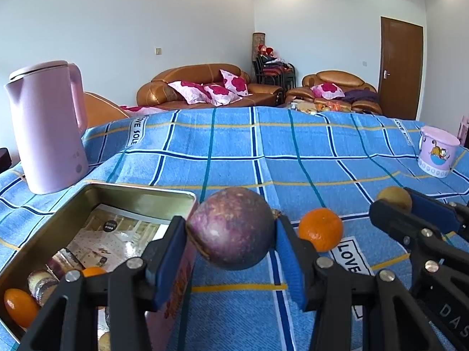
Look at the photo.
Query: If a text caption were centered exactly between the orange at [320, 226] and the pink kettle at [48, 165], on which side of the caption would the orange at [320, 226] be: left or right?
Result: right
Query: In a horizontally flipped copy of this image, which side of the small yellow-green fruit at [394, 194] would the pink kettle be on, right or left?
Result: right
Query: If this image were projected onto a thin screen and watched from behind the screen, would the purple fruit at [231, 228] appear to the right or left of the orange at [320, 226]?
Result: right
Query: If something were placed exactly halfway between the purple fruit at [231, 228] and the small yellow-green fruit at [394, 194], would it appear to the left of the purple fruit at [231, 228]?
Result: no
